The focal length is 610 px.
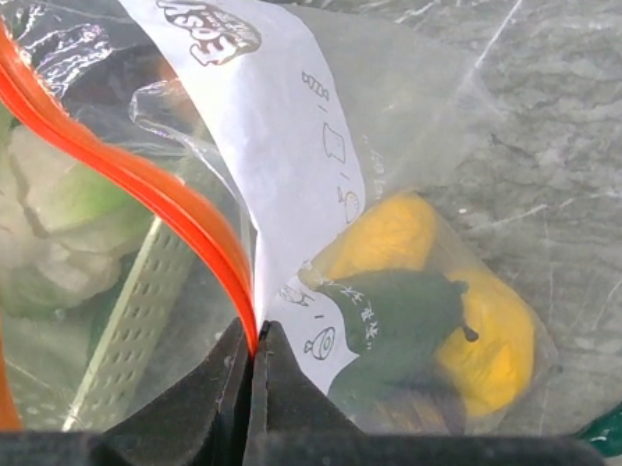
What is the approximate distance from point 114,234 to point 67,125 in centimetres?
21.5

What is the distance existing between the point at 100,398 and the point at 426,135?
0.249m

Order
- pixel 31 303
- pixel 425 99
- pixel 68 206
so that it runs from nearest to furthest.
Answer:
pixel 68 206 < pixel 31 303 < pixel 425 99

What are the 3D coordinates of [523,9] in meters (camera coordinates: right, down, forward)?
(0.130, -0.137, 0.380)

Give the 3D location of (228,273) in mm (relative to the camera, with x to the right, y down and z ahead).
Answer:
(-17, 8, 124)

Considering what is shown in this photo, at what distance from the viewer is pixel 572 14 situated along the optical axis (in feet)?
1.225

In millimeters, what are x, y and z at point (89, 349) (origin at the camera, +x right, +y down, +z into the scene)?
(-151, 80, 401)

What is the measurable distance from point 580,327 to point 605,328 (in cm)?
1.3

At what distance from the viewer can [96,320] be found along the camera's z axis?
39.4 centimetres

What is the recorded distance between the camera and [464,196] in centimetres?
37.1

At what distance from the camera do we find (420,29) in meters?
0.392

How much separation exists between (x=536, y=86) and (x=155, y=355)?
29.2 centimetres

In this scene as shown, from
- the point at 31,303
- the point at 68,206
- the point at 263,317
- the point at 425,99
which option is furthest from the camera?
the point at 425,99

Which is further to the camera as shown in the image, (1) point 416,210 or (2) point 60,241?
(1) point 416,210

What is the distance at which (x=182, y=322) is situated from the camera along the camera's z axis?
15.36 inches

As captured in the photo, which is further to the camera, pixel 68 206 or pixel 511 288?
pixel 511 288

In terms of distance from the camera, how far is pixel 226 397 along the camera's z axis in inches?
3.60

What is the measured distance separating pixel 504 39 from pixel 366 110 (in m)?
0.095

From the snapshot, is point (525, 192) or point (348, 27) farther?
point (348, 27)

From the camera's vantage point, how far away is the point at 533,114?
1.214 ft

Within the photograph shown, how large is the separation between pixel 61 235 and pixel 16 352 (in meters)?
0.142

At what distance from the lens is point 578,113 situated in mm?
365

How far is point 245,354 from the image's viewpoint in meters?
0.115
